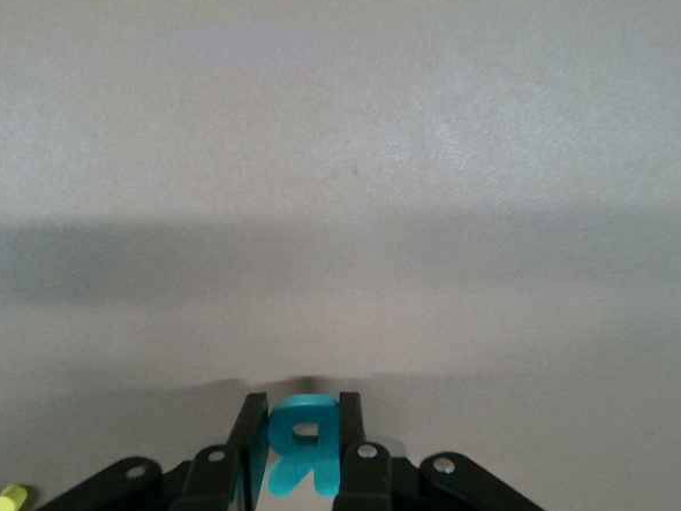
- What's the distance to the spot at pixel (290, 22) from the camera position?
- 16.1 cm
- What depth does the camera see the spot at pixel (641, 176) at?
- 18.1 cm
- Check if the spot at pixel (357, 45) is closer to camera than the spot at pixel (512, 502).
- no
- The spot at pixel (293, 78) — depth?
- 16.3 cm
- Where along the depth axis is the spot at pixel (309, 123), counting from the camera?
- 16.5 cm
